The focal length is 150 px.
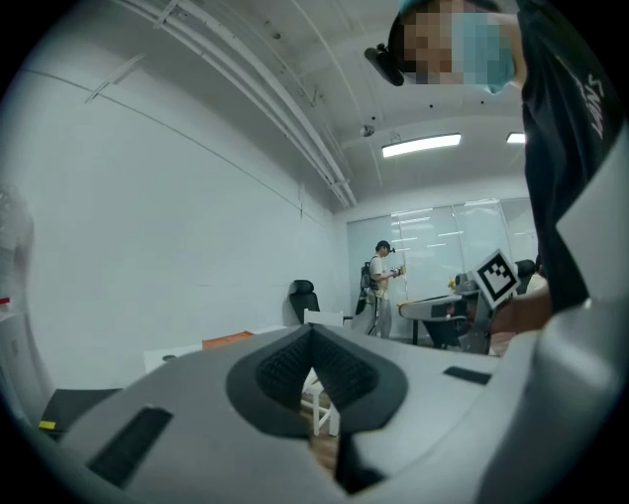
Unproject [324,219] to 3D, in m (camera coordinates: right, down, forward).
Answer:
(0.193, -0.628, 2.868)

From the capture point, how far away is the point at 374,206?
2974 millimetres

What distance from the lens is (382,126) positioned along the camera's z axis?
205.0 centimetres

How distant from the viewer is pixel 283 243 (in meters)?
1.71

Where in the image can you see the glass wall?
(442, 221)

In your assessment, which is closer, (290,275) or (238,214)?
(238,214)

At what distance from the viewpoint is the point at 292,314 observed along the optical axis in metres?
1.68

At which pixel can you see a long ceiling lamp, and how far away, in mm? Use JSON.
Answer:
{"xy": [421, 144], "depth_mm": 1563}

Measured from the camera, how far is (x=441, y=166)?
2.43m

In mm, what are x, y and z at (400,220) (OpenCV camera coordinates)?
(1712, -618, 2712)

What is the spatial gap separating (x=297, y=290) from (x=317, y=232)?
1.17 meters

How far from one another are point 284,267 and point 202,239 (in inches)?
36.71

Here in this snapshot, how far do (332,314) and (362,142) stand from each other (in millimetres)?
2771

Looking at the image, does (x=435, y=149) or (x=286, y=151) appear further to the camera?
(x=435, y=149)

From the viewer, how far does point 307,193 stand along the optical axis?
7.877 ft

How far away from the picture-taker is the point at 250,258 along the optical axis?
127.3 cm

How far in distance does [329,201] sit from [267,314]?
105.92 inches

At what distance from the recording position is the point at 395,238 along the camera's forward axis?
8.894 feet

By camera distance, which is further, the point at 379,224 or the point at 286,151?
the point at 379,224
